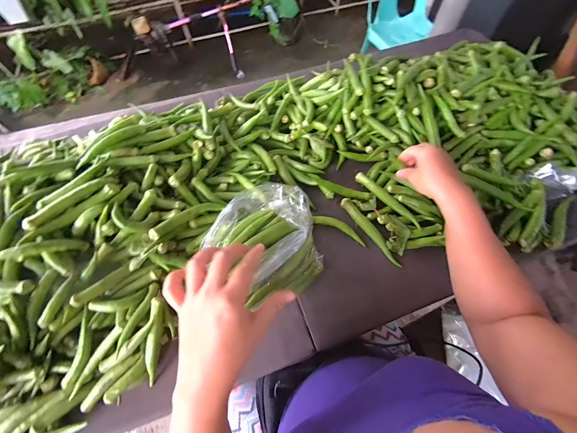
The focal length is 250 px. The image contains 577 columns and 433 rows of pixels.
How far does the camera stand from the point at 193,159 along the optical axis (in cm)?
51.8

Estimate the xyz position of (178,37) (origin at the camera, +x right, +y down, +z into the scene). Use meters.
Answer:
(-0.816, -1.335, 1.863)

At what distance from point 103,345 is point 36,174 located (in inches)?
12.39

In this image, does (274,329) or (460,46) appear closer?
(274,329)

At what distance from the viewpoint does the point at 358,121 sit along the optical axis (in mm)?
590

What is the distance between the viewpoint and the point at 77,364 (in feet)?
1.237

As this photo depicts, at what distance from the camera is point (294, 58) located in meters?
2.085

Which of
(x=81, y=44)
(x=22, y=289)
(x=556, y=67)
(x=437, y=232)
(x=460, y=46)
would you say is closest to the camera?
(x=22, y=289)

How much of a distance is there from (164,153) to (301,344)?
455 mm

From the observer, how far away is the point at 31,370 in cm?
36.1

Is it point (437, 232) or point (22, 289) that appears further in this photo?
point (437, 232)

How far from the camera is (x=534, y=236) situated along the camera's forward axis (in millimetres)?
478

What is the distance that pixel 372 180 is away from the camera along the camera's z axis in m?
0.547

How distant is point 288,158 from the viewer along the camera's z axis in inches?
23.55

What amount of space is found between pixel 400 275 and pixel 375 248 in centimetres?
6.6

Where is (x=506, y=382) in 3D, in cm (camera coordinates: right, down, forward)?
(27.1, 20.6, 31.0)

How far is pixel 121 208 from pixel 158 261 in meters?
0.121

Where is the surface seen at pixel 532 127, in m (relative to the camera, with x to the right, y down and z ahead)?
(0.543, -0.199, 0.557)

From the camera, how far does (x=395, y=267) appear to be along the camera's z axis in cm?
48.2

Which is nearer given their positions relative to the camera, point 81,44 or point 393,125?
point 393,125

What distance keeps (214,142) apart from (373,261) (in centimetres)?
41.0

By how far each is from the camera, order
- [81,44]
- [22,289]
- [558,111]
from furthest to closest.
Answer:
[81,44] > [558,111] > [22,289]

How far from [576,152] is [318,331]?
677mm
